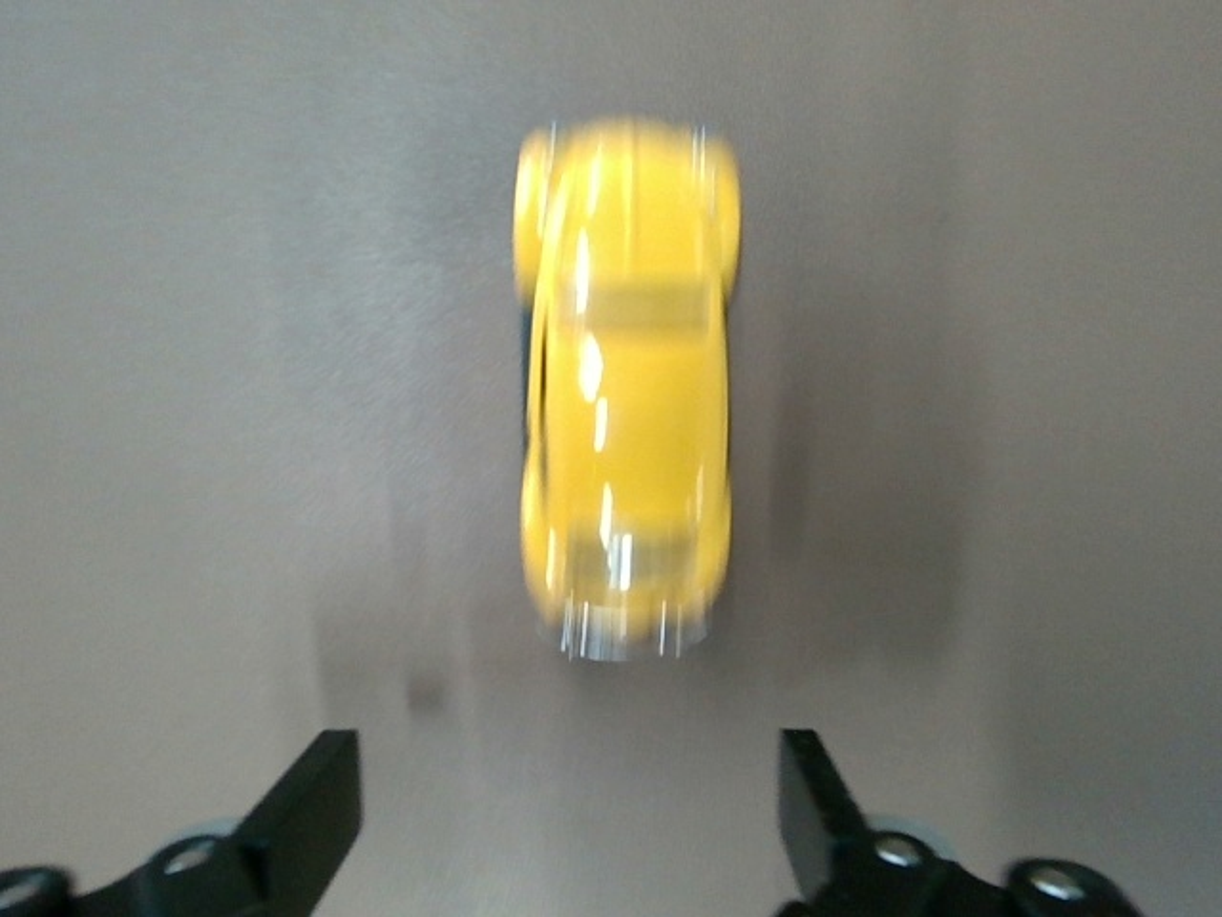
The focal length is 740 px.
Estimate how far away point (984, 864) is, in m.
0.195
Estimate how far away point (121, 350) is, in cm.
16.4
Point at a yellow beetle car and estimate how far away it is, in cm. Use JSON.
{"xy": [625, 209], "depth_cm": 13.0}
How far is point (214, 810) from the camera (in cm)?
18.0
